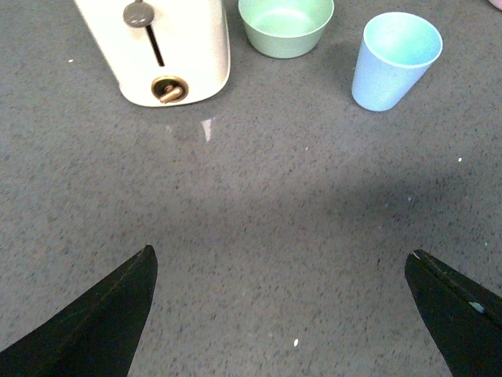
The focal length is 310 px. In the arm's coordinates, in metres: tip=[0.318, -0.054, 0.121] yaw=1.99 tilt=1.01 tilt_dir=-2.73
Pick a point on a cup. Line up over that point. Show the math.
Cup: at (401, 43)
Going straight down, the gripper lands at: (255, 322)
Error right in the image ~ 0.157 m
Error up in the image ~ 0.277 m
Image right, in the arm's axes = (cos(yaw), sin(yaw)) = (cos(1.99), sin(1.99)) = (-0.407, 0.913)
Image up, in the arm's axes = (-sin(yaw), cos(yaw)) = (-0.913, -0.407)
Move = error right * image right + error up * image up = 0.157 * (-0.407, 0.913) + 0.277 * (-0.913, -0.407) = (-0.317, 0.031) m
New position = tip + move = (0.318, -0.054) + (-0.317, 0.031) = (0.001, -0.023) m
Length of the move = sqrt((-0.317)**2 + 0.031**2) = 0.319 m
Already lined up (within 0.02 m)? 0.319 >= 0.02, so no
